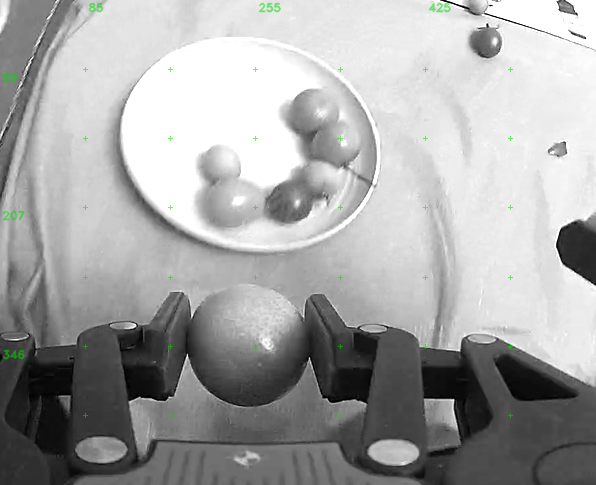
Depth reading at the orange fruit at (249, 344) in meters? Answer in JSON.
{"value_m": 0.121}
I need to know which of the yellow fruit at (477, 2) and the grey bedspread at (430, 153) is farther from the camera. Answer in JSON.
{"value": "yellow fruit"}
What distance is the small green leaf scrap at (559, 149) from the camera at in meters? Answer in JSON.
{"value_m": 0.472}
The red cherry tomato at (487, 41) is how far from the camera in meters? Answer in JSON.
{"value_m": 0.498}
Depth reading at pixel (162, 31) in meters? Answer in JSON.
{"value_m": 0.413}
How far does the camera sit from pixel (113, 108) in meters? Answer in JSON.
{"value_m": 0.363}
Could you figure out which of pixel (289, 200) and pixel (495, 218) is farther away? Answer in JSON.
{"value": "pixel (495, 218)"}
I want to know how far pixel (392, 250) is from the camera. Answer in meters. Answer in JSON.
{"value_m": 0.379}
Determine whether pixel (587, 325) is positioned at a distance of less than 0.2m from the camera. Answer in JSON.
{"value": false}
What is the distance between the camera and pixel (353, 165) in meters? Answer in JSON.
{"value_m": 0.390}
